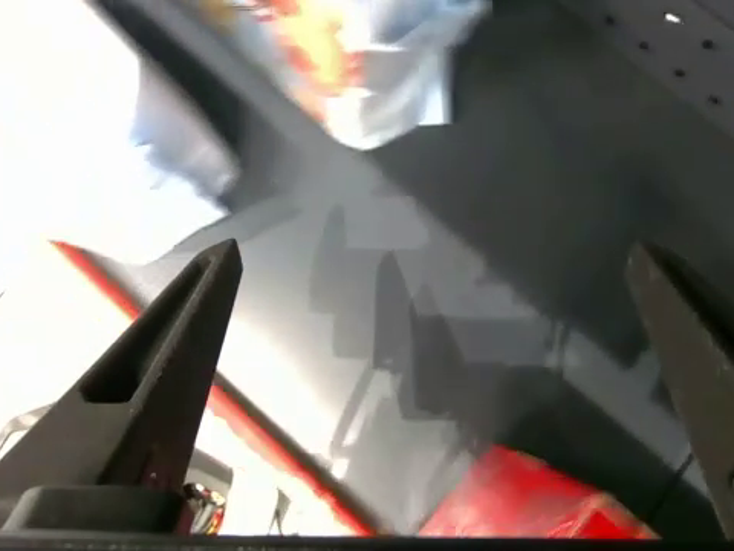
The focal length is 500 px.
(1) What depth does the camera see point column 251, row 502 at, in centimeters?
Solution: 24.6 cm, roughly.
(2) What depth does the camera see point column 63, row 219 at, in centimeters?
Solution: 19.1 cm, roughly.
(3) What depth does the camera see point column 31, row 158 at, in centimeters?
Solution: 17.1 cm, roughly.
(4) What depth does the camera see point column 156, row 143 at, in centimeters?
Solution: 19.4 cm, roughly.
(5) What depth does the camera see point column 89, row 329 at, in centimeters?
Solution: 26.6 cm, roughly.
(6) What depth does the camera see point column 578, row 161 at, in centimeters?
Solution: 26.9 cm, roughly.
